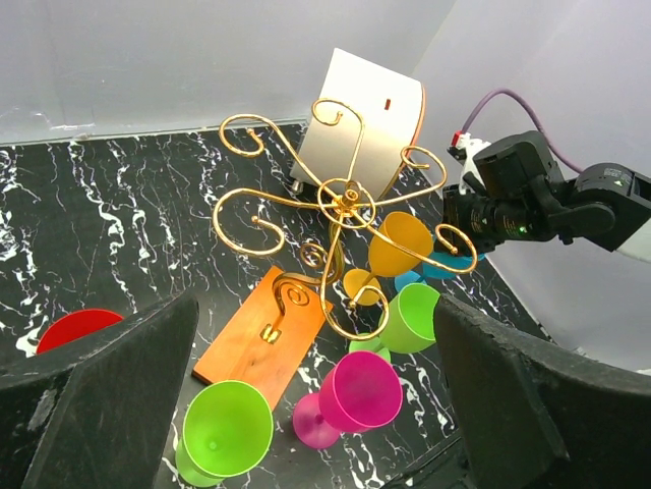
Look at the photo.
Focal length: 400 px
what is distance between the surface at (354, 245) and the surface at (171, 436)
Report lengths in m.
0.447 m
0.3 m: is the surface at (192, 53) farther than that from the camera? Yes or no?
Yes
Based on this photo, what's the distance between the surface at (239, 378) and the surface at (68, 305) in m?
0.248 m
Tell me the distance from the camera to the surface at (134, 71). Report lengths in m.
0.668 m
